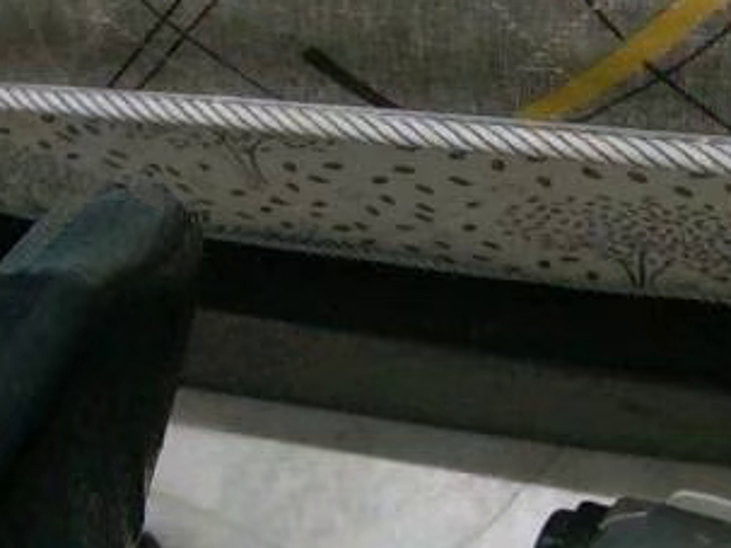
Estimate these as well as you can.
What's the depth to pixel x=606, y=300?
418 mm
Find the real distance, not the image one, between pixel x=102, y=377 and pixel x=572, y=293.
361 mm
Depth reading at pixel x=399, y=6?
275 mm
distance pixel x=232, y=476 and pixel x=37, y=445
618 mm
